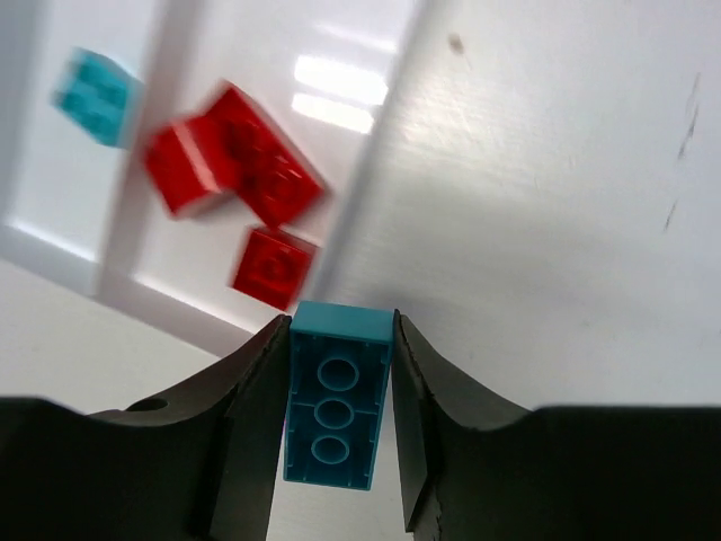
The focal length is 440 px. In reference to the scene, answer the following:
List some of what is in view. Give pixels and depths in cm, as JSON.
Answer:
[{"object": "blue brick", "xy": [336, 411], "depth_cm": 14.4}]

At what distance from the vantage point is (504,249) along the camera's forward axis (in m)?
0.215

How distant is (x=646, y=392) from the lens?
222mm

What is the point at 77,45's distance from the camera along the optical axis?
0.217 m

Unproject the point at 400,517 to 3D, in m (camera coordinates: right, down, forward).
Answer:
(0.024, 0.143, 0.261)

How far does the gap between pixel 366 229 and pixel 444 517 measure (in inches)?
6.48

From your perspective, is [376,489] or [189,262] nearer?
[189,262]

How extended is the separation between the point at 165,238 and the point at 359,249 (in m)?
0.106

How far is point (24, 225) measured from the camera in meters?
0.247

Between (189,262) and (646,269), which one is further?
(189,262)

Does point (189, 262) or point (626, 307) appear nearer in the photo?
point (626, 307)

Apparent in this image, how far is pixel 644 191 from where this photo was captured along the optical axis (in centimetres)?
20.0

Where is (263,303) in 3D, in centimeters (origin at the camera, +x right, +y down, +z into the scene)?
(-5.3, 1.4, 23.7)

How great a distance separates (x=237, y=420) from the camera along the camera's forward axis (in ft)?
0.264

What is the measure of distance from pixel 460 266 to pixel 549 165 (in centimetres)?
6.2

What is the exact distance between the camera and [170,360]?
256 millimetres

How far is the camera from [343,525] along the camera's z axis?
26.8 centimetres

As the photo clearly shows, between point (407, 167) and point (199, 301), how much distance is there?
133mm
